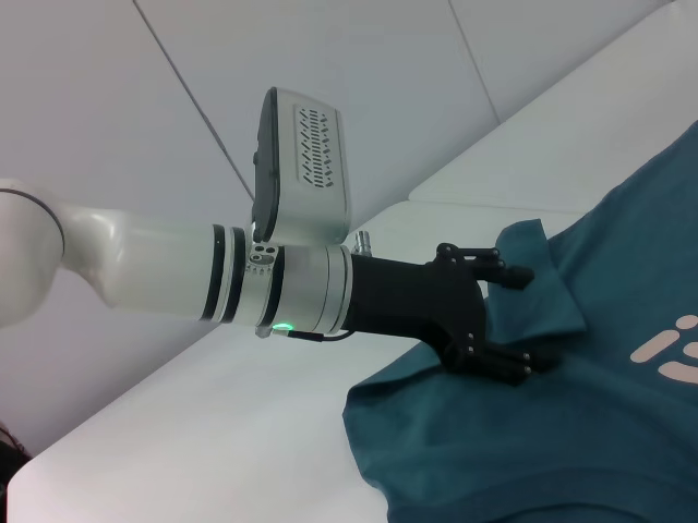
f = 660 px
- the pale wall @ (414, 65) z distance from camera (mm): 912
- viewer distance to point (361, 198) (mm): 909
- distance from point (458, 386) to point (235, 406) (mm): 242
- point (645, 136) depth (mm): 704
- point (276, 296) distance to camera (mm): 396
